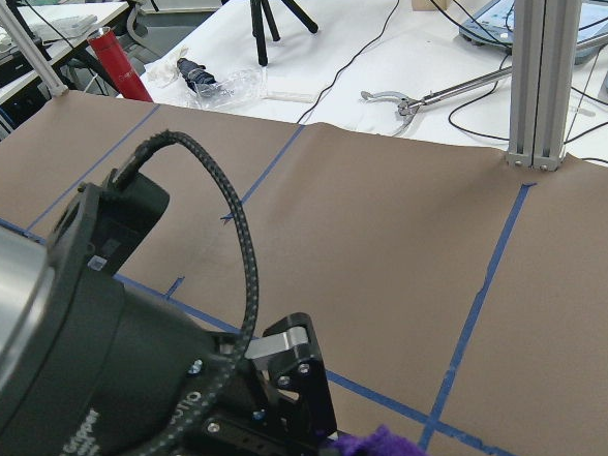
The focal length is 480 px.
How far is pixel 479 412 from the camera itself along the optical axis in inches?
18.78

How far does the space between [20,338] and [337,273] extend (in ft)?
1.631

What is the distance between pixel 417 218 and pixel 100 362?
0.540 metres

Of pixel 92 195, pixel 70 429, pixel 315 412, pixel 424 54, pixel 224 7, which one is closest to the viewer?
pixel 70 429

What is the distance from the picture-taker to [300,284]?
25.36 inches

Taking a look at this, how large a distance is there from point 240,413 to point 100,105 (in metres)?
1.135

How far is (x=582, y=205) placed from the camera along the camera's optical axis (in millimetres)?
600

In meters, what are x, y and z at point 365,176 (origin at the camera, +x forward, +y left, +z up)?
(0.747, -0.096, 0.081)

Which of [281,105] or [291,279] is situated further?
[281,105]

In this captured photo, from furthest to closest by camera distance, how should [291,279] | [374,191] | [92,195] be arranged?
[374,191] → [291,279] → [92,195]

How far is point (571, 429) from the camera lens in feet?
1.460

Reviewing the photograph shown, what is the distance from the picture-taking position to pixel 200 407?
0.627 ft

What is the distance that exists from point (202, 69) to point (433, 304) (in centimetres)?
98.4

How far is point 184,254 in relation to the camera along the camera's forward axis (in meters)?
0.744

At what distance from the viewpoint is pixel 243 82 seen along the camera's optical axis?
4.032 ft

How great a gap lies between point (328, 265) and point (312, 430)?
0.413 meters

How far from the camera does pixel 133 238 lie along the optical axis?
26.2 centimetres

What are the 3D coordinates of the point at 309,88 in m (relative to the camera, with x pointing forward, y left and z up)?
(1.151, -0.014, 0.338)

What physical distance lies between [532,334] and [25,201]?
0.958m

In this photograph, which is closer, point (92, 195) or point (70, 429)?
point (70, 429)

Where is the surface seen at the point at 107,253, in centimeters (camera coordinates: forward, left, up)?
(26.0, 10.7, -1.4)

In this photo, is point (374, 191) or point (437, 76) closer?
point (374, 191)

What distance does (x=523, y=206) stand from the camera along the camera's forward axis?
625 millimetres
